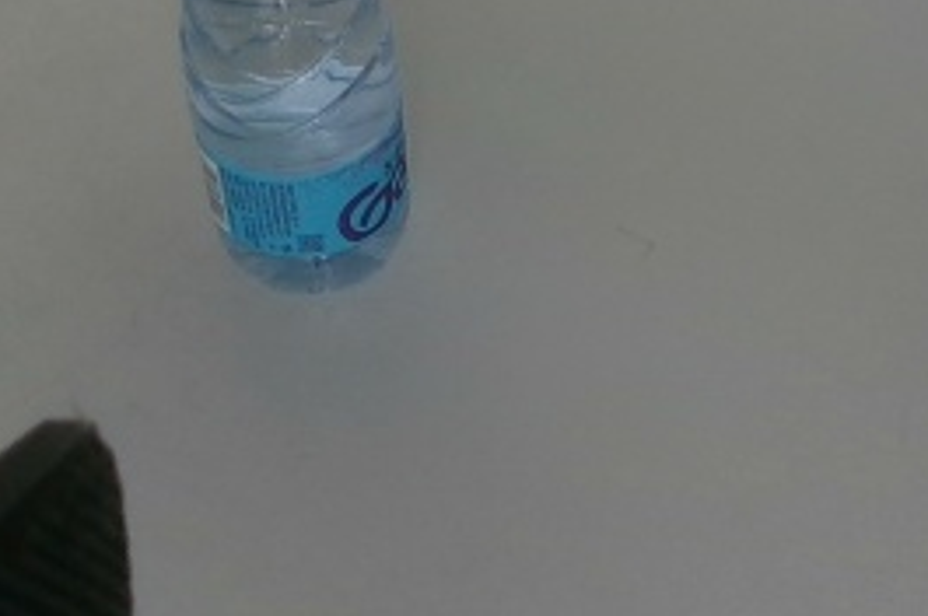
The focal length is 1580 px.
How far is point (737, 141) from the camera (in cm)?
57.8
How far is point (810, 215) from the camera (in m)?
0.553
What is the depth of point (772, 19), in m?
0.626
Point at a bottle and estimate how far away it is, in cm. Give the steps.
Location: (285, 19)
Edge pixels: (183, 66), (390, 28)
Size in the image = sqrt((390 - 183)**2 + (66 - 28)**2) = 210 px
True size ~ 6.2 cm
Depth = focal length * true size / size in the image = 1580 * 6.2 / 210 = 46.6 cm
